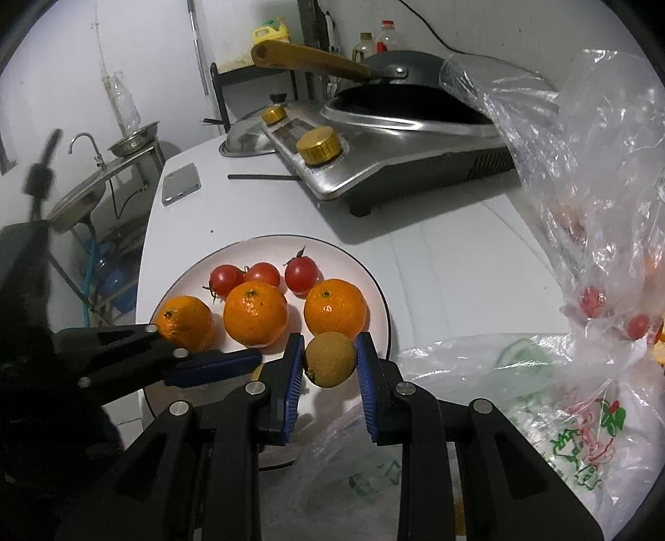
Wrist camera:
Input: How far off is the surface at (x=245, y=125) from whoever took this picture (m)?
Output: 0.502 meters
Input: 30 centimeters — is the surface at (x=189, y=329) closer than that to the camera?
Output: yes
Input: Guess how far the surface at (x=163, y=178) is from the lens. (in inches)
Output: 19.2 inches
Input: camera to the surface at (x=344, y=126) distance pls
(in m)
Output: 0.262 meters
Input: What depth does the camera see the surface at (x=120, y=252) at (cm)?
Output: 120.8 centimeters
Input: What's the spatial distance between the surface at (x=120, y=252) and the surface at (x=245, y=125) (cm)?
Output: 133.3 centimeters
